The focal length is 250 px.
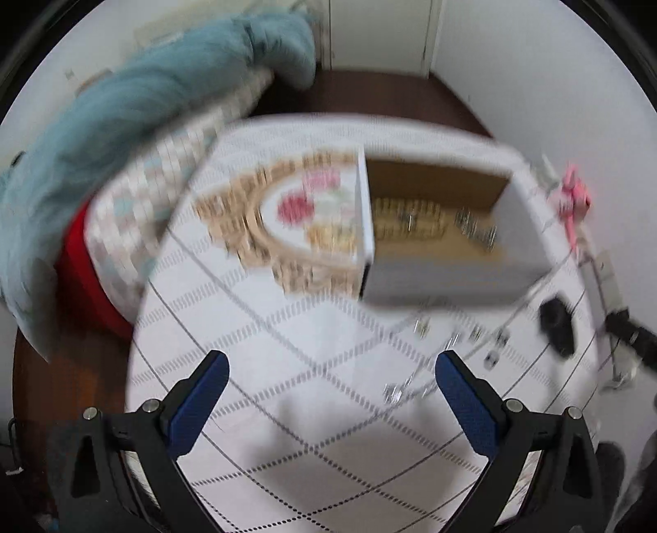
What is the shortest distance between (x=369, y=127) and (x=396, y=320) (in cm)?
31.0

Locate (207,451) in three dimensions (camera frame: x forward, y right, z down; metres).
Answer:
(0.160, -0.107, 0.149)

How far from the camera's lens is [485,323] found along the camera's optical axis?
0.688ft

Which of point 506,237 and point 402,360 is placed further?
point 506,237

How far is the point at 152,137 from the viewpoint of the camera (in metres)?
0.311

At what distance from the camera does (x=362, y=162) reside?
0.665 feet

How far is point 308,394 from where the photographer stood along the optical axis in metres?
0.187

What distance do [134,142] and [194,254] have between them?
0.946 ft

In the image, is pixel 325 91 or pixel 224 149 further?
pixel 325 91

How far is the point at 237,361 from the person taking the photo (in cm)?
19.8

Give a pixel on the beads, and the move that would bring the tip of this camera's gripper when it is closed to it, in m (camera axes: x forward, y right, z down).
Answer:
(404,221), offset (0.126, 0.078, -0.096)

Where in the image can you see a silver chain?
(476, 233)

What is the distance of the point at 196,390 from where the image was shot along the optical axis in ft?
0.252

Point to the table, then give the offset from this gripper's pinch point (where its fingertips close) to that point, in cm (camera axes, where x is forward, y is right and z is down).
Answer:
(287, 361), offset (6.9, -3.6, 3.3)

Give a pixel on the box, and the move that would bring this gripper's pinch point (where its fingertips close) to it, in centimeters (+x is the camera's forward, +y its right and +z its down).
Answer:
(444,283), offset (5.7, 9.1, -3.1)

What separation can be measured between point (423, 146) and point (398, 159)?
16.6 cm

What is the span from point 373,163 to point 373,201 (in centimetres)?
5.1

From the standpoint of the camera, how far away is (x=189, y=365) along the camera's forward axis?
0.195 m

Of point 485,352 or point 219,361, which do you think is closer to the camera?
point 219,361

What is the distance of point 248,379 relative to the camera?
19.2 cm

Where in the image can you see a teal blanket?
[123,119]

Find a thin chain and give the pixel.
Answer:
[408, 381]

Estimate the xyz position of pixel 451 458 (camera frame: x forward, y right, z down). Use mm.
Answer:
(157, 103, 153)
